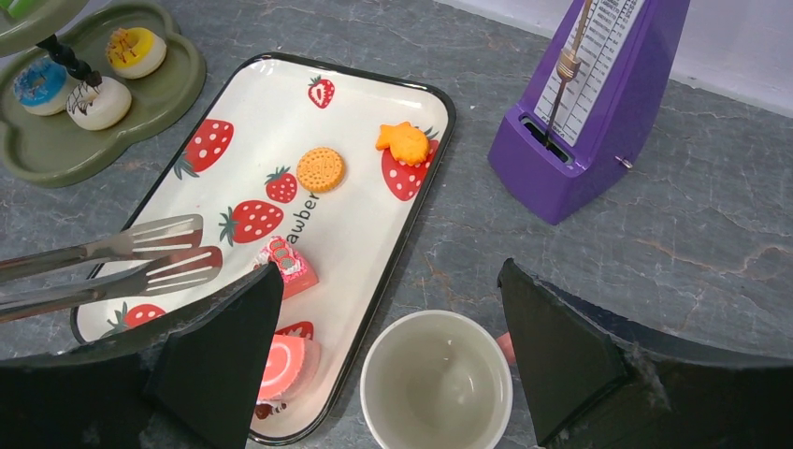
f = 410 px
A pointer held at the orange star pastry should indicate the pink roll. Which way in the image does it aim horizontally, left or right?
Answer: left
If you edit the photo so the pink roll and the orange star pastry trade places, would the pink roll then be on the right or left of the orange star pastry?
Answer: right
